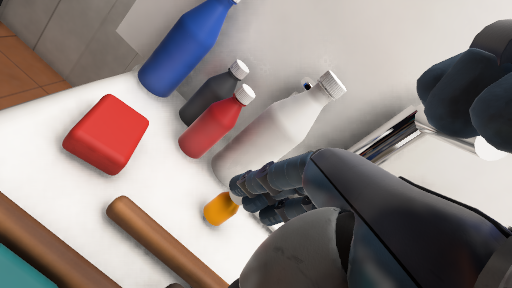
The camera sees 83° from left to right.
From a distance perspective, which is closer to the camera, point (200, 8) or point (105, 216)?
point (105, 216)

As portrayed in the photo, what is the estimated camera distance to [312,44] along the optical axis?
44.0 cm

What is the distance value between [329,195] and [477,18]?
444 millimetres

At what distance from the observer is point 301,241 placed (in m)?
0.077

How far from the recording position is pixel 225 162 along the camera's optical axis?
1.394 feet

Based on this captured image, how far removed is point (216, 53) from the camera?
18.54 inches

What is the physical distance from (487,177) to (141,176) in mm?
529

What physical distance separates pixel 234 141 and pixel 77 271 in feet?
0.838

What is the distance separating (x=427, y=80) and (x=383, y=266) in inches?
1.87

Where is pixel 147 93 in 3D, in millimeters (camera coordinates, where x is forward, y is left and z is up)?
(442, 165, 77)

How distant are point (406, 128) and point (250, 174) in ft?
1.061

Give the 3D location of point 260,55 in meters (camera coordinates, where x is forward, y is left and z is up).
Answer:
(0.460, -0.007, 0.140)

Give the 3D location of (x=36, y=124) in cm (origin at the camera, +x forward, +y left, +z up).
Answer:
(27.9, 21.1, 1.9)

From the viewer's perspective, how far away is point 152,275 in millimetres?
272

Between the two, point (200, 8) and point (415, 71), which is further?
point (415, 71)

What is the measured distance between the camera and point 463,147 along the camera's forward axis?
0.309 meters

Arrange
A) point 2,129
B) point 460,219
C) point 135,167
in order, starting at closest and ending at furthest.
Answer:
point 460,219 < point 2,129 < point 135,167

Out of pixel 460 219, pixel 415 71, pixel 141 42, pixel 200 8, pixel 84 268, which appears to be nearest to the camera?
pixel 460 219

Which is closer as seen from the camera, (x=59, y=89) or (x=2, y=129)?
(x=2, y=129)

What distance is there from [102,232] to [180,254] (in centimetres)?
7.3

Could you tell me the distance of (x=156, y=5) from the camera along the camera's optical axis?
0.457m

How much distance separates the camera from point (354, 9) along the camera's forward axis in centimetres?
41.1

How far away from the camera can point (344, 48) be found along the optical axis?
17.08 inches
